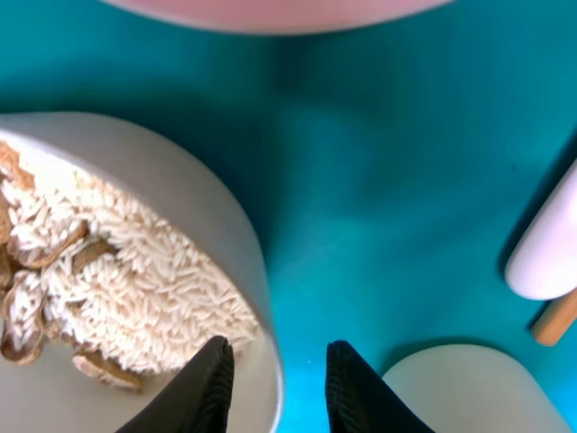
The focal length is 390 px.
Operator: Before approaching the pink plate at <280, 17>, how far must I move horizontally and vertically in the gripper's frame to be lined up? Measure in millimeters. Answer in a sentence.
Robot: To line the gripper up with the pink plate at <280, 17> in its own frame, it should move 1 millimeter to the right and 74 millimeters up.
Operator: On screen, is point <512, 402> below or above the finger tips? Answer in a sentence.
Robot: Point <512, 402> appears below the finger tips in the photo.
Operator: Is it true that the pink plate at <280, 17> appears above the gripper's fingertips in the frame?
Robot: Yes.
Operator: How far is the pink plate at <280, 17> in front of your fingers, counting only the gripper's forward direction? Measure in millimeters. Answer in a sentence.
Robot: The along-axis distance from the fingertips to the pink plate at <280, 17> works out to 11 millimeters.
